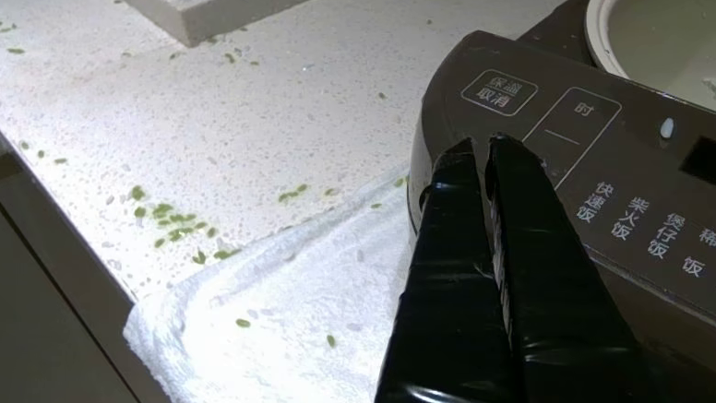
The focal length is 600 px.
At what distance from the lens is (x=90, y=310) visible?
0.746 metres

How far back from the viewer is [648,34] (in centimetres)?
33.2

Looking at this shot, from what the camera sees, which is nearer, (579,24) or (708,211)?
(708,211)

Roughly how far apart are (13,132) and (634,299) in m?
0.527

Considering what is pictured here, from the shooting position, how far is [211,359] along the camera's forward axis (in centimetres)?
35.3

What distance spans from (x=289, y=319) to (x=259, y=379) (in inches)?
1.56

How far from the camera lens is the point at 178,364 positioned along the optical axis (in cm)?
35.3

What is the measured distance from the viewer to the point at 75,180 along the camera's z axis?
48.0 cm

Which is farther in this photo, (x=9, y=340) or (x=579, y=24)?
(x=9, y=340)

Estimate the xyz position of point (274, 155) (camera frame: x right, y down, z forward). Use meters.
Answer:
(-0.064, -0.037, 0.485)

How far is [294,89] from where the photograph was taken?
548 millimetres

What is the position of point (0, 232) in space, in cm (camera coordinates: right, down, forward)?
(-34.3, 3.0, 63.0)

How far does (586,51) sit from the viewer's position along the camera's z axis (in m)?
0.266

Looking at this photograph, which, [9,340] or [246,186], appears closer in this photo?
[246,186]

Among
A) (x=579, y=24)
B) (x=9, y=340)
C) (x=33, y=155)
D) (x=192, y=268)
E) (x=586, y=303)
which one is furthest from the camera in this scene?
(x=9, y=340)

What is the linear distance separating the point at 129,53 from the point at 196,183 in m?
0.215

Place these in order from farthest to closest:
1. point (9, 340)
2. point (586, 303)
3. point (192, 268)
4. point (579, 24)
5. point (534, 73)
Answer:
point (9, 340) > point (192, 268) > point (579, 24) > point (534, 73) > point (586, 303)

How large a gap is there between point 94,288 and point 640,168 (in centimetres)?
68.6

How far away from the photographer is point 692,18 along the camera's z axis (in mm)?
341

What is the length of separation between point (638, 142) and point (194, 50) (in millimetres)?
511

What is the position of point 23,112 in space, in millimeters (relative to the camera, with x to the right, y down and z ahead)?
(-281, -77, 546)

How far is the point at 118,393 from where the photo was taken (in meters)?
0.861

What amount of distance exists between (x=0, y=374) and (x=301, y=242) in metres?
0.498
